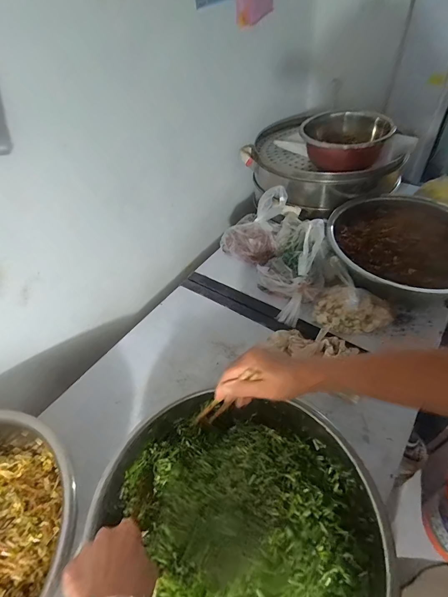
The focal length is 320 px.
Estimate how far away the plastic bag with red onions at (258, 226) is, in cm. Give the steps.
Edges: (222, 251), (285, 190)
Physical size: about 24.1 cm
Size in pixels = sqrt((285 - 222)^2 + (251 - 190)^2) = 88 px
Depth = focal length * physical size / size in pixels = 320 * 24.1 / 88 = 87.6 cm
